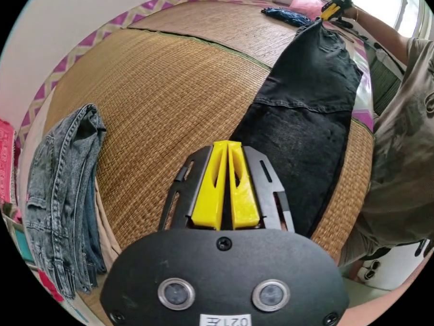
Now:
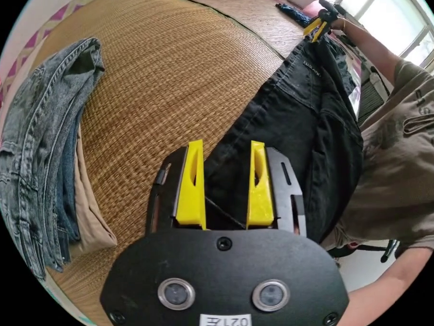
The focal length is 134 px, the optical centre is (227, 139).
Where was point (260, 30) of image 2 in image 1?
[246, 46]
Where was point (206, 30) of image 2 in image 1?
[190, 65]
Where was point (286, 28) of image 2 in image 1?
[274, 33]
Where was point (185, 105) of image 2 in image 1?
[176, 153]
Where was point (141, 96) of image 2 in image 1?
[139, 151]
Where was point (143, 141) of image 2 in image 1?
[146, 192]
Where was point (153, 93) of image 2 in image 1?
[148, 146]
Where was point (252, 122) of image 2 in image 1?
moved
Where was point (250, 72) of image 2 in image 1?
[237, 101]
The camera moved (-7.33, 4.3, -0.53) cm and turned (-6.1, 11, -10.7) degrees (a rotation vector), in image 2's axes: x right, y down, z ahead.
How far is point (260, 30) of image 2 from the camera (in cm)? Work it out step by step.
Match in image 1: (246, 46)
Lens distortion: too large to triangulate
Depth by eye ≈ 43.9 cm
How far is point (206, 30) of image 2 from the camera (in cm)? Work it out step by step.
Match in image 1: (190, 65)
Lens distortion: too large to triangulate
Depth by eye ≈ 34.3 cm
